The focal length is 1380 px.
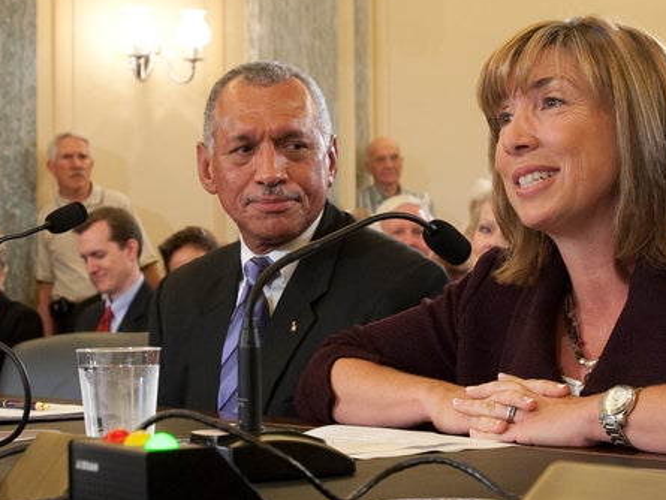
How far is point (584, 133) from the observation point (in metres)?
2.18

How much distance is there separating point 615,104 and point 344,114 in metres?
6.37

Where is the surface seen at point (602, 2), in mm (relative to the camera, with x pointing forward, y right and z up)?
(8919, 1730, 1591)

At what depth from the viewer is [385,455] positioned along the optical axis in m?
1.62

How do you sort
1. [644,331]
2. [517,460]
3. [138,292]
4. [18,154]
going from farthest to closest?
[18,154]
[138,292]
[644,331]
[517,460]

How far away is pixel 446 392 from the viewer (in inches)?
82.0

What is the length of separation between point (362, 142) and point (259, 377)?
7.15 m

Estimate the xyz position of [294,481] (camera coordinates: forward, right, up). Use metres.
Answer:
(1.36, -0.04, -0.23)

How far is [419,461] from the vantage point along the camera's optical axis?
1241 millimetres

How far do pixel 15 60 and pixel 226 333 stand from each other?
176 inches

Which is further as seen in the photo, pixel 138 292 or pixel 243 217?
pixel 138 292

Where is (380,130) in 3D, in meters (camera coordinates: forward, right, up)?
(8.74, 0.30, 0.75)

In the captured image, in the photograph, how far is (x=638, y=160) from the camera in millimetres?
2149

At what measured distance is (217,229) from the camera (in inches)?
308

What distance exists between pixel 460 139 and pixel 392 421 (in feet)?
22.0

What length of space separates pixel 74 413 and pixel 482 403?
2.51ft

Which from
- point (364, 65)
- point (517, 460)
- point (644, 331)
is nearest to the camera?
point (517, 460)

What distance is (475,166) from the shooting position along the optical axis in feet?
28.7

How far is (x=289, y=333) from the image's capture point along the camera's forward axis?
281cm

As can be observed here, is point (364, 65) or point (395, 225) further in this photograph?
point (364, 65)

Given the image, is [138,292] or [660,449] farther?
[138,292]

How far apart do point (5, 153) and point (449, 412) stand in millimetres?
5323

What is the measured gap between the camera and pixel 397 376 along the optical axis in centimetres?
224
